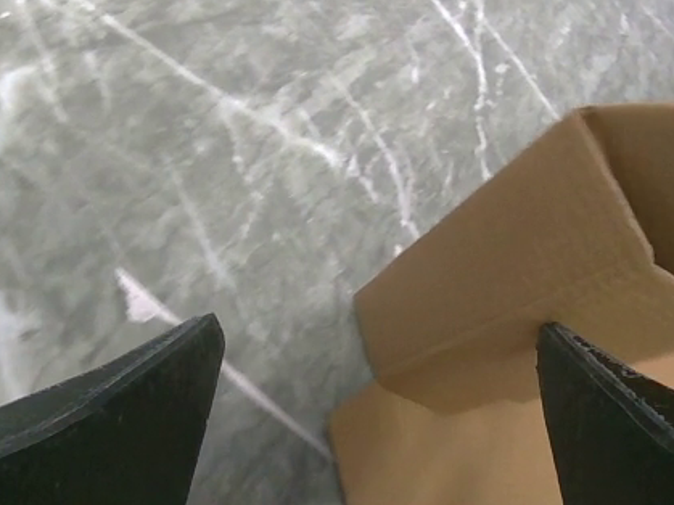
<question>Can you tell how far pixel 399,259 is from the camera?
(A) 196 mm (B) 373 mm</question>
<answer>A</answer>
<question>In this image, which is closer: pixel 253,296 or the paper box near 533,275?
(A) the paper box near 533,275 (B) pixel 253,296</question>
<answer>A</answer>
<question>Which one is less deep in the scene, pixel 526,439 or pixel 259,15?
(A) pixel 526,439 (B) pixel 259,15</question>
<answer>A</answer>
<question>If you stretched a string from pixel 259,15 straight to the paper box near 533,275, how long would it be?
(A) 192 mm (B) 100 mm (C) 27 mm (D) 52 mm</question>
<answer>A</answer>
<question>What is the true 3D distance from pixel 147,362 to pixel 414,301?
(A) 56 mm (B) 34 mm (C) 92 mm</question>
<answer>C</answer>
